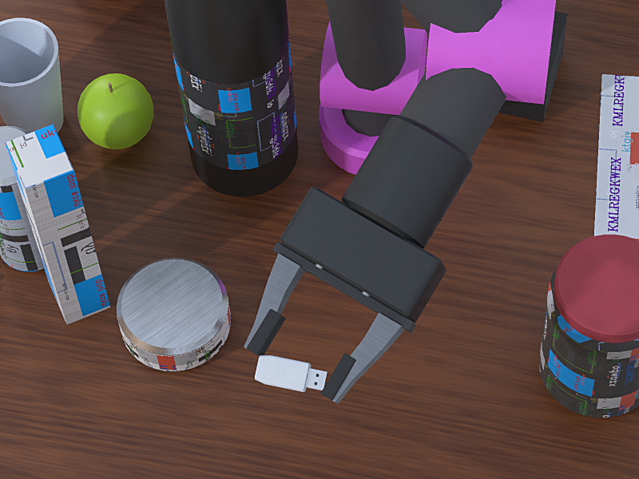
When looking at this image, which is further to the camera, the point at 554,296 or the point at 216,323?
the point at 216,323

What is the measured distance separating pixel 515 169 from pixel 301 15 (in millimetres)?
236

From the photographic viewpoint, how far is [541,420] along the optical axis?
1456mm

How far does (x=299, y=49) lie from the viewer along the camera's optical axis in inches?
64.59

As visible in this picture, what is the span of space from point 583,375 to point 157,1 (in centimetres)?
52.2

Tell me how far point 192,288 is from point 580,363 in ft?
0.99

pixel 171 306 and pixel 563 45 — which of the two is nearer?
pixel 171 306

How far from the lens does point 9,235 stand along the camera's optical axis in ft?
4.88

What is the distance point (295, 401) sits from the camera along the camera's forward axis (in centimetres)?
147.2

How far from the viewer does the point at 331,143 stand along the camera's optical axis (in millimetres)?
1554

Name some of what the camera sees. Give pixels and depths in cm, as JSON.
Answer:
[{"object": "cup", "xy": [25, 62], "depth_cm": 158.6}, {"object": "box", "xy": [58, 223], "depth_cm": 139.4}]

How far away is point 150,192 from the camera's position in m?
1.57

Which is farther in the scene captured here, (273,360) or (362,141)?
(362,141)

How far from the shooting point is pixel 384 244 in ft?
3.92

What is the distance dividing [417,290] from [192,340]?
31.7 cm

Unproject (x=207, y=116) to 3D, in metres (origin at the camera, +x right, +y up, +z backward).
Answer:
(-0.085, 0.093, -1.478)

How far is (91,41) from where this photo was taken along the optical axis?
1.65m

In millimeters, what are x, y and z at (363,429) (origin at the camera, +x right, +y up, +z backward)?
(32, -142, -1458)
